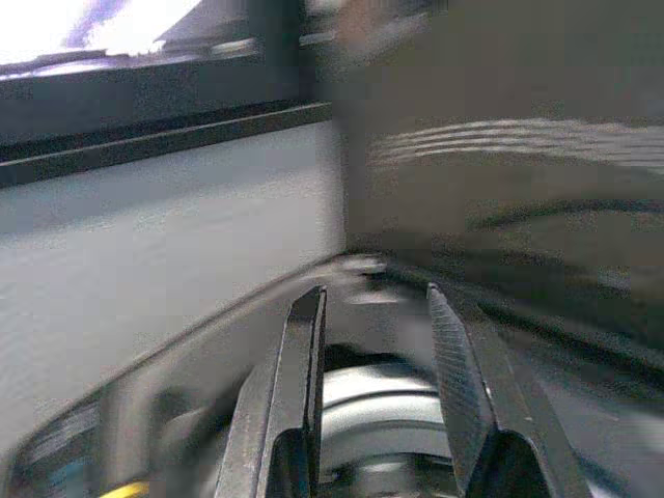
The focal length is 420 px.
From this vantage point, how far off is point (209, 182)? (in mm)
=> 547 millimetres.
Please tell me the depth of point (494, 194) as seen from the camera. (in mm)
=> 327 millimetres.
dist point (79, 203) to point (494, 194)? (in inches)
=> 17.1 inches.
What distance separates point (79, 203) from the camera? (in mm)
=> 469 millimetres.
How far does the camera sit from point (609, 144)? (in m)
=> 0.252 metres.
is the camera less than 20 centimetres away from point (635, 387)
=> No.
